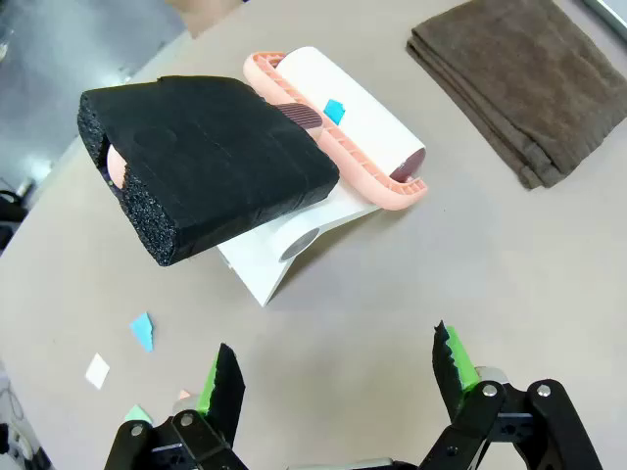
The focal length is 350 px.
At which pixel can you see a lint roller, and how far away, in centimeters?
(353, 128), 19.0 centimeters

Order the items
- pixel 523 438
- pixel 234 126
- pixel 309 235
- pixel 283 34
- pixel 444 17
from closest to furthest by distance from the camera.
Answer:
1. pixel 523 438
2. pixel 234 126
3. pixel 309 235
4. pixel 444 17
5. pixel 283 34

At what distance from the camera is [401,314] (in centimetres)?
23.5

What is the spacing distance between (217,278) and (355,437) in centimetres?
15.5

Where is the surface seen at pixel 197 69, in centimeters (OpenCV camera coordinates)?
(-11.4, -17.1, 28.4)

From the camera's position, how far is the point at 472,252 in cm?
23.2

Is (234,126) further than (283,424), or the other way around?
(283,424)

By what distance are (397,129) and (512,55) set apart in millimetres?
157

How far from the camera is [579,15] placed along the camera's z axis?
235mm

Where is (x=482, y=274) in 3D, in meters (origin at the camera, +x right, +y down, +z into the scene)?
(0.113, 0.015, 0.229)

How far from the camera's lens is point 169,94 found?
12.5cm

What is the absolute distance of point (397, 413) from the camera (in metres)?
0.23

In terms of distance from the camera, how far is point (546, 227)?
0.738 ft

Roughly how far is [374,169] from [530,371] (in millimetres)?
184

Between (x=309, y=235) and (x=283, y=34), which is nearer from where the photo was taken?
(x=309, y=235)

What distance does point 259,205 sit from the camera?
0.12 metres

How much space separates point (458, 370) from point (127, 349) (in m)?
0.27

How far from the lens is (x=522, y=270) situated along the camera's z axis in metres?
0.23
